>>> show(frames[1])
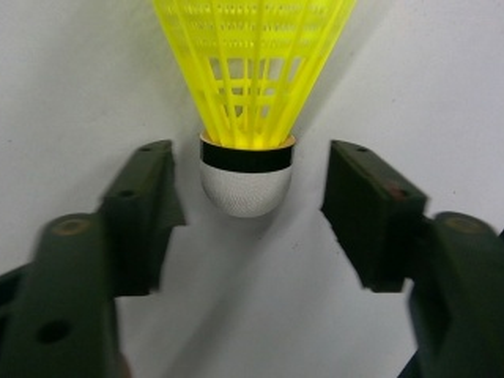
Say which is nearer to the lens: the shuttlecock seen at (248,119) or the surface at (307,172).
The shuttlecock seen at (248,119) is nearer the lens.

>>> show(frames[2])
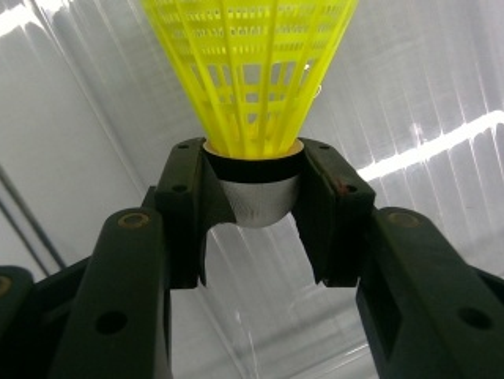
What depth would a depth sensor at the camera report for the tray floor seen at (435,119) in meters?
Looks like 0.146 m.

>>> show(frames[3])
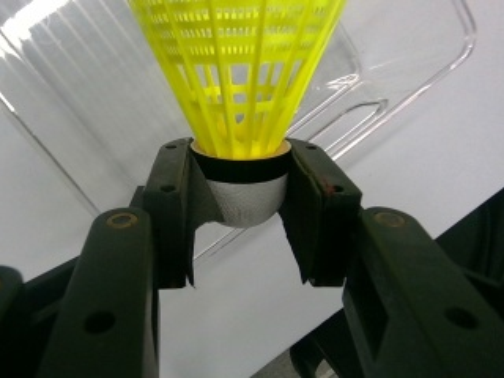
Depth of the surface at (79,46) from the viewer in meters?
Somewhere near 0.171 m.

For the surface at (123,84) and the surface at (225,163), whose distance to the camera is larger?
Farther: the surface at (123,84)

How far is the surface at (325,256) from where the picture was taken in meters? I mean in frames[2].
0.085 m, roughly.

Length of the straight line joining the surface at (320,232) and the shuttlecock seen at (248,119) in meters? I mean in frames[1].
approx 0.059 m

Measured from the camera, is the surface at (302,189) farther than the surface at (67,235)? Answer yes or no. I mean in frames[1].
yes

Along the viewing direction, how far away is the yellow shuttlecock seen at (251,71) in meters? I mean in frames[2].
Roughly 0.081 m.

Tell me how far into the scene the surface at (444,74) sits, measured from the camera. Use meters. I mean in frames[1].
0.125 m.

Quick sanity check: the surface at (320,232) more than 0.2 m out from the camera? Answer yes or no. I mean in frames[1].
no

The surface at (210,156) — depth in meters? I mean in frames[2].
Around 0.094 m.

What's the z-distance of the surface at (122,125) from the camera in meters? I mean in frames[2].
The camera is 0.127 m from the surface at (122,125).

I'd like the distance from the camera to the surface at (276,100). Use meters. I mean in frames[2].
Roughly 0.086 m.

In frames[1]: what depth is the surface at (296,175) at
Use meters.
About 0.118 m from the camera.

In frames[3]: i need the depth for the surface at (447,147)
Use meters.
The depth is 0.235 m.

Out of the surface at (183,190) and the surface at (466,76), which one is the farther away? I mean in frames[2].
The surface at (466,76) sits farther back.

